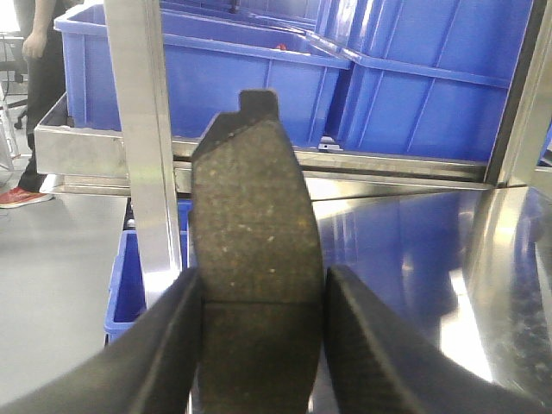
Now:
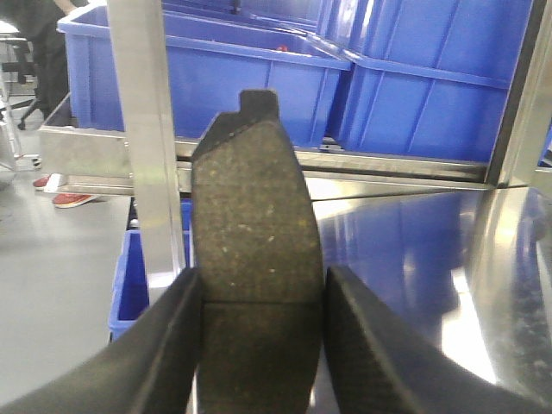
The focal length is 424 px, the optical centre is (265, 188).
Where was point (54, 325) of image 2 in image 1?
[51, 325]
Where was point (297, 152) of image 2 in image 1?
[297, 151]
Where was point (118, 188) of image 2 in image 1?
[114, 188]
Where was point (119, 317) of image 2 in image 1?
[115, 319]
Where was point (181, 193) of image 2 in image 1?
[178, 193]
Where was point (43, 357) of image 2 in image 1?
[40, 357]
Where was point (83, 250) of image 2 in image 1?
[80, 249]
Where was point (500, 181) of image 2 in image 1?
[500, 181]
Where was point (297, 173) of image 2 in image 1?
moved
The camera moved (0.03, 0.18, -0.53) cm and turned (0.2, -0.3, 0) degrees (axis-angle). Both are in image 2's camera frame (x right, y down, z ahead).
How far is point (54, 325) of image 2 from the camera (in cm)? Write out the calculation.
Match in image 1: (51, 325)
Lens distortion: small
Without the rotation = (51, 325) rotated by (-0.2, 0.3, 0) degrees = (54, 326)
Disparity in y = 326 - 325 = 1 px, too small to triangulate
Estimated depth ~ 152.0 cm
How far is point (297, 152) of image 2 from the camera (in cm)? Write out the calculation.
Match in image 1: (297, 151)
Lens distortion: small
Without the rotation = (297, 151) rotated by (-0.2, 0.3, 0) degrees = (299, 152)
Disparity in x = 299 - 297 = 2 px, too small to triangulate
Estimated depth ~ 70.6 cm
